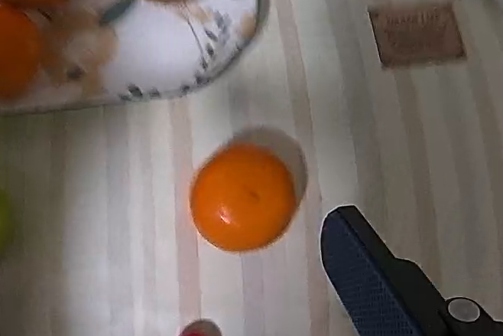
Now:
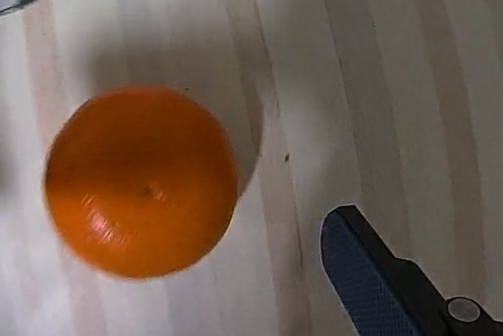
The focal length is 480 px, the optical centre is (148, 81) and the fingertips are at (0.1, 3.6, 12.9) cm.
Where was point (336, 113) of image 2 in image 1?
[350, 176]
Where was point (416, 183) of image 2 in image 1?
[395, 223]
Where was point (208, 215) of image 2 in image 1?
[273, 227]
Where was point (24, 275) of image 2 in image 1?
[149, 266]
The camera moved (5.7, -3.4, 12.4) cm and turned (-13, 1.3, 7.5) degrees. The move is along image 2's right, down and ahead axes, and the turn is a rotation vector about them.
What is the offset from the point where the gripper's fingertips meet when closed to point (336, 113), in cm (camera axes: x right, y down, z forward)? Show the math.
In image 1: (350, 176)
Lens distortion: too large to triangulate
Estimated depth ≈ 17.3 cm
Right of the camera ≈ 7.2 cm
Down from the camera ≈ 1.2 cm
From the fingertips = (right, down, depth) - fingertips = (7.2, 1.2, 17.3) - (0.1, 3.6, 12.9) = (7.1, -2.4, 4.4) cm
Between the fingers? no
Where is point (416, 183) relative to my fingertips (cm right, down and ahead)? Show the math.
In image 1: (395, 223)
Lens distortion: too large to triangulate
Estimated depth ≈ 16.5 cm
Right of the camera ≈ 10.6 cm
Down from the camera ≈ 4.0 cm
From the fingertips = (right, down, depth) - fingertips = (10.6, 4.0, 16.5) - (0.1, 3.6, 12.9) = (10.5, 0.4, 3.6) cm
Between the fingers? no
